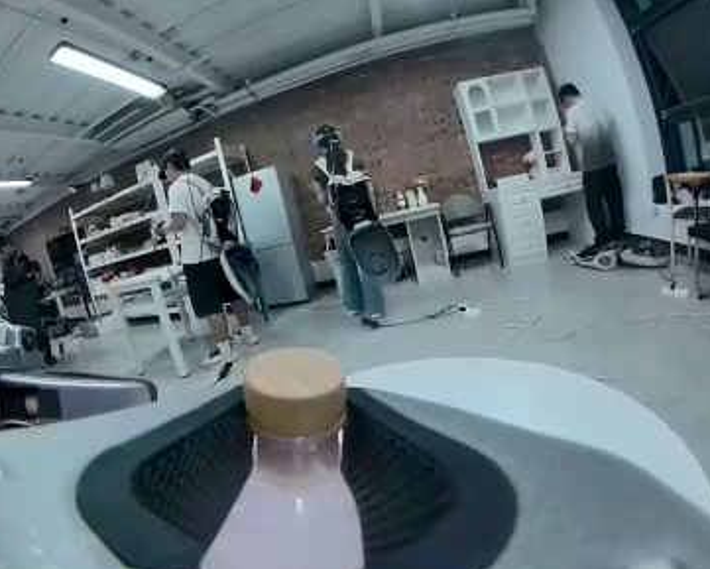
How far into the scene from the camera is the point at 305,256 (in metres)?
3.358

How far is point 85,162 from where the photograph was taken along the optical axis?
3.451m

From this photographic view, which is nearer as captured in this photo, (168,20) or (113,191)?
(168,20)

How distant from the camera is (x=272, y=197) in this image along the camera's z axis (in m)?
2.895

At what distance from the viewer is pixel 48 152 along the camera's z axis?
2.656 meters

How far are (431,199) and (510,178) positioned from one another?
0.924m

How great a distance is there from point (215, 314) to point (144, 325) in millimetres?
2404

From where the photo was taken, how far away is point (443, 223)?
2864 mm

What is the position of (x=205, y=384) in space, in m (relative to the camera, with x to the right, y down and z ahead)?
(-0.977, 0.700, 1.821)

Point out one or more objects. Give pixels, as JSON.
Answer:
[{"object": "bottle", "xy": [280, 536]}]

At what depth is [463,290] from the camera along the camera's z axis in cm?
256.9

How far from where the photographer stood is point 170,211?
1724mm

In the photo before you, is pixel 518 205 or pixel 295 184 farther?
pixel 295 184

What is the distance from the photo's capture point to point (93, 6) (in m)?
1.038

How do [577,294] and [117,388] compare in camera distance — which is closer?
[117,388]

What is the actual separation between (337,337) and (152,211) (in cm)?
291.3

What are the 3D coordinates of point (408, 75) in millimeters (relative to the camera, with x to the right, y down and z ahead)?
(682, -2341, 2940)

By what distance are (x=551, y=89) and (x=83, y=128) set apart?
5769 millimetres
